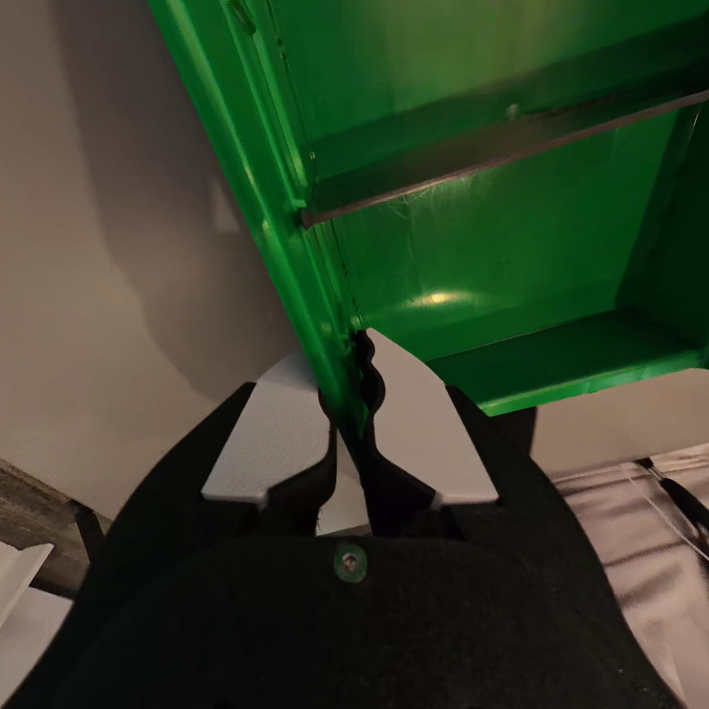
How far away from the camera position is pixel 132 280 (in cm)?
16.4

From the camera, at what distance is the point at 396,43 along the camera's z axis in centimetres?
11.4

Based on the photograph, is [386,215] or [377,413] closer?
[377,413]

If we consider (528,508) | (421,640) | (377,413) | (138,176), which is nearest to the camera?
(421,640)

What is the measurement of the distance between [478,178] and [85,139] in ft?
0.583

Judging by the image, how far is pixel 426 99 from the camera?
0.411 feet

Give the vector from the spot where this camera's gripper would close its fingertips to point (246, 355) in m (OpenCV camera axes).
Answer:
(-0.072, 0.009, 0.057)

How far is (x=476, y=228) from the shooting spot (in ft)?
0.530

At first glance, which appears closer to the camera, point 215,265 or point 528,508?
point 528,508

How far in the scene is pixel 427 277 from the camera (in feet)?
0.572

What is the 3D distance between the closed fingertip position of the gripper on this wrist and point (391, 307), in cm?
4.9

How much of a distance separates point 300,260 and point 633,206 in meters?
0.190

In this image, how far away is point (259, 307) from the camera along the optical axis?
181mm

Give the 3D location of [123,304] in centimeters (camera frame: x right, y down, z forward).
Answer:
(-13.3, -2.9, 17.1)

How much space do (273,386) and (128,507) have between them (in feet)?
0.146

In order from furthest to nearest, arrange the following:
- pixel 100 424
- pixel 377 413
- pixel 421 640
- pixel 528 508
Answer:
pixel 100 424
pixel 377 413
pixel 528 508
pixel 421 640

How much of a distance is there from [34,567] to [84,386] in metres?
2.390

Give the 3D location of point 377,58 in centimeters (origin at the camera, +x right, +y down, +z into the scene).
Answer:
(0.9, -11.6, 11.6)

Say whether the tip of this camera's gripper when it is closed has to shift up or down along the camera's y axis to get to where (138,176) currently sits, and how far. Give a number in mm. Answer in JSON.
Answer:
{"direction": "up", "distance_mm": 73}

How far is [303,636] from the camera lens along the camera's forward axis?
4.2 cm

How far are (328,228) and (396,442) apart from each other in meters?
0.111

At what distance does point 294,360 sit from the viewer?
4.15 inches

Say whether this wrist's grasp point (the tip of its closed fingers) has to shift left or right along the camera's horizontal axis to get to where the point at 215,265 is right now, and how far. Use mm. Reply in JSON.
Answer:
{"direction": "left", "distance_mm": 75}

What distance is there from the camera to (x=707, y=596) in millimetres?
287

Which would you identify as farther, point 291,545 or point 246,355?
point 246,355

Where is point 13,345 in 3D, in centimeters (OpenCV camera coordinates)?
(-20.5, -0.6, 17.9)

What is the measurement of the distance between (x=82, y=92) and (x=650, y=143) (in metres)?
0.253
